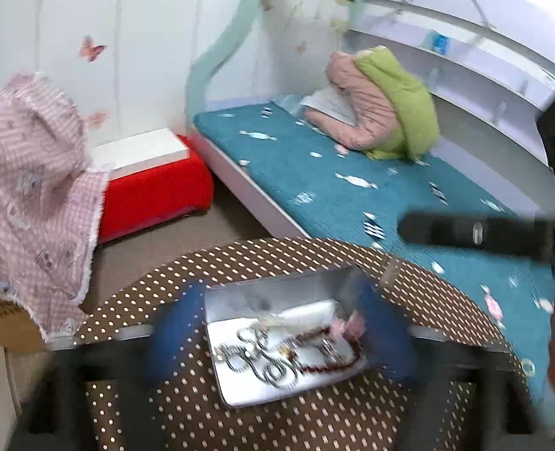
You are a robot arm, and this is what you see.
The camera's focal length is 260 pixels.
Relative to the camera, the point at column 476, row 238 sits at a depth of 3.7 in.
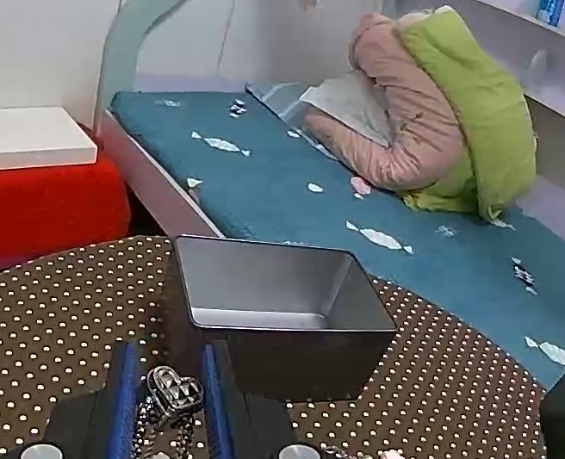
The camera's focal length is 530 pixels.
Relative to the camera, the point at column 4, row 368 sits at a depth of 11.5 in.
